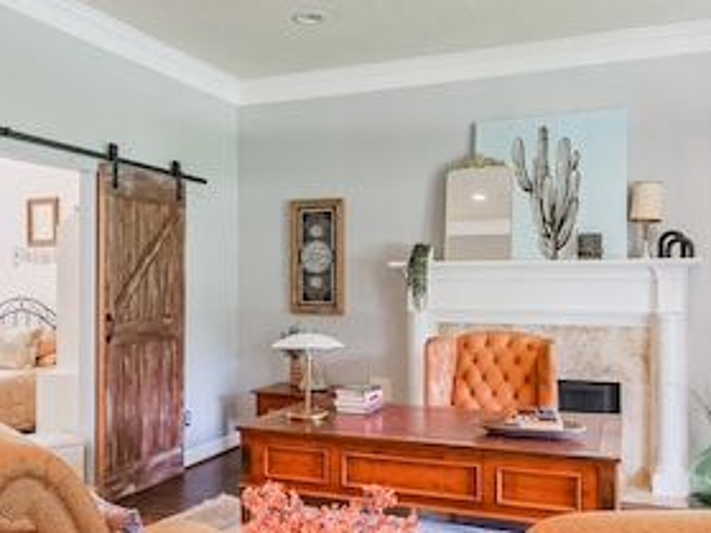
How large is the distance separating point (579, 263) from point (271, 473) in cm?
251

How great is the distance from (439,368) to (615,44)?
8.10 feet

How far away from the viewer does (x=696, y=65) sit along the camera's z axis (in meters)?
4.69

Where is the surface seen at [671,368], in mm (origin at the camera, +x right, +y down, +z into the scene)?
(1927, 630, 4507)

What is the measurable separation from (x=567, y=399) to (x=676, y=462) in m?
0.73

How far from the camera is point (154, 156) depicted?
193 inches

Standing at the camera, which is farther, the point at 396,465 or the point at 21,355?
the point at 21,355

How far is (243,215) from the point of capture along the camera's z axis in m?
5.91

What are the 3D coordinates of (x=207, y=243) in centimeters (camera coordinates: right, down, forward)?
(-116, -17, 553)

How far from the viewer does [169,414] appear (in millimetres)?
4942

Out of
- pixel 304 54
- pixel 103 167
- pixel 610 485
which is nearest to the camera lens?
pixel 610 485

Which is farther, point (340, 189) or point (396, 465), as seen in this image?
point (340, 189)

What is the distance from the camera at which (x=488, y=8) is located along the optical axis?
4.32 meters

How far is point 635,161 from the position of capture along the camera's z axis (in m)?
4.79

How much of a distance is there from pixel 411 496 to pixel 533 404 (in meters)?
1.17

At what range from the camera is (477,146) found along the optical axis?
16.9ft

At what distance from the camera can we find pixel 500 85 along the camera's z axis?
16.8ft

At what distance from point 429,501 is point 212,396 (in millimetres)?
2842

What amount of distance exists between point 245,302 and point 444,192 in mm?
1852

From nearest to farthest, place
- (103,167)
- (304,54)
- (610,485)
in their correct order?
(610,485) < (103,167) < (304,54)

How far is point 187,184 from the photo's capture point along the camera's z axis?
5.25m

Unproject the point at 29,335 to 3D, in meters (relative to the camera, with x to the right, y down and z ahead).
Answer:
(-2.85, 0.60, 6.12)
